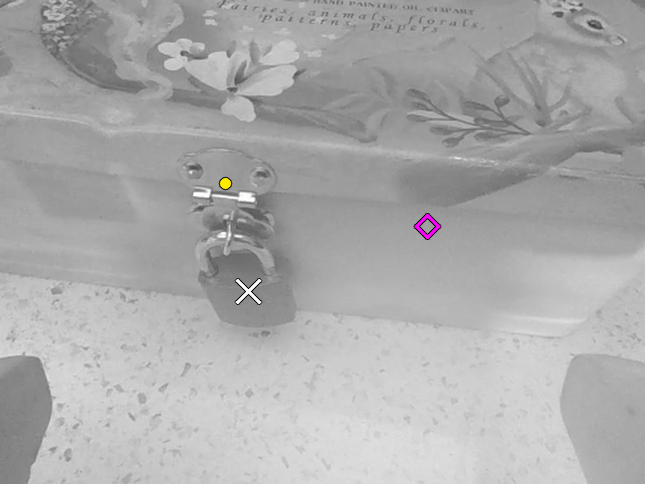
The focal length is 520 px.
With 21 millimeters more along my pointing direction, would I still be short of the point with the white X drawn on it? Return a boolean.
True
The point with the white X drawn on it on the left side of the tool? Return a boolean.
True
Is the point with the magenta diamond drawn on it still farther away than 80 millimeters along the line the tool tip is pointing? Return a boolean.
False
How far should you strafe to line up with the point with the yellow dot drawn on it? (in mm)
18 left
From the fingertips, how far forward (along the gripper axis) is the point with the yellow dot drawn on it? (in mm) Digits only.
42
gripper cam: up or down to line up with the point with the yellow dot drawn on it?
up
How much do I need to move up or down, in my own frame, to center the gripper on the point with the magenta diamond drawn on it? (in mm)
6 up
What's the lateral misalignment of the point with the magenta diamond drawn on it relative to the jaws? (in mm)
32 right
